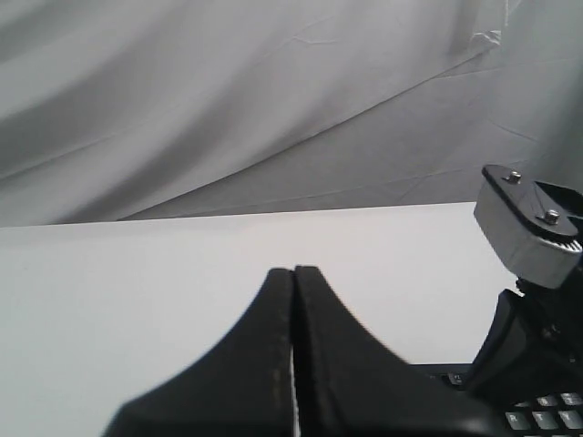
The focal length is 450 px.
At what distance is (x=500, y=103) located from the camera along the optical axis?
690mm

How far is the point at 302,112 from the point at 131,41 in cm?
26.9

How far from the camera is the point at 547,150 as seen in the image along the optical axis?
723 mm

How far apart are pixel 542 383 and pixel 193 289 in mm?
270

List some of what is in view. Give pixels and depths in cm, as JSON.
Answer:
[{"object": "bracket", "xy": [528, 228], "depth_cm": 13.0}]

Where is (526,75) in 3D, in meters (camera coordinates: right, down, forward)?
(0.350, -0.182, 0.669)

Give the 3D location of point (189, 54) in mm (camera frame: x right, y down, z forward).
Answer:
(-147, -211, 659)

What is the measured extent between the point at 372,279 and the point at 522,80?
1.585 feet

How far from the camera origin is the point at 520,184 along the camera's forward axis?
148 millimetres

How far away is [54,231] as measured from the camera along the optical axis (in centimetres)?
47.1

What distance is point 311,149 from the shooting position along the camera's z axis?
28.55 inches

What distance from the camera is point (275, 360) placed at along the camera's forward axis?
71mm

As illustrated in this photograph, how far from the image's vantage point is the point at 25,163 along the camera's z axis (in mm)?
742

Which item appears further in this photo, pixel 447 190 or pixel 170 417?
pixel 447 190

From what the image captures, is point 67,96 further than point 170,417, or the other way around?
point 67,96

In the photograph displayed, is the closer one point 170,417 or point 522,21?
point 170,417

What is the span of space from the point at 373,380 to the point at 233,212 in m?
0.722

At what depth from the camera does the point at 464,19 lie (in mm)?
632
